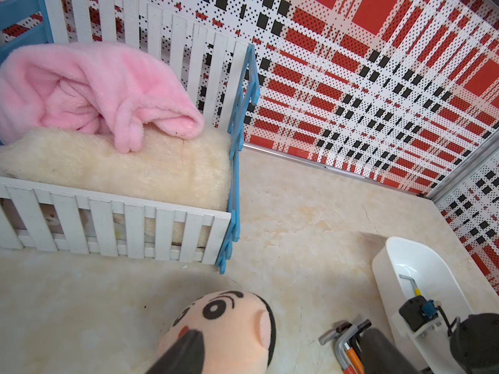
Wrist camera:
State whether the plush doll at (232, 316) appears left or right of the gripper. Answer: The answer is left.
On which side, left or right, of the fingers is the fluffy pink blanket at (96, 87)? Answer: Easy: left.
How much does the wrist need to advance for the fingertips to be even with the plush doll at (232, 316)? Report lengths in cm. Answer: 8.9 centimetres.
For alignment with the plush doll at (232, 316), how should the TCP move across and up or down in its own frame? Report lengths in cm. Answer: It's 4.3 centimetres left and 9.1 centimetres down.
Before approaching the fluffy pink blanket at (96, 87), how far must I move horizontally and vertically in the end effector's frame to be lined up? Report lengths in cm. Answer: Move 19.0 centimetres left and 8.3 centimetres up.
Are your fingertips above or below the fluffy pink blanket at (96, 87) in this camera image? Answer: In the camera image, the fingertips are below the fluffy pink blanket at (96, 87).
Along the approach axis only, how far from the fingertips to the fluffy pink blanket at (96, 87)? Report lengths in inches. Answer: Estimated 8.3 inches.
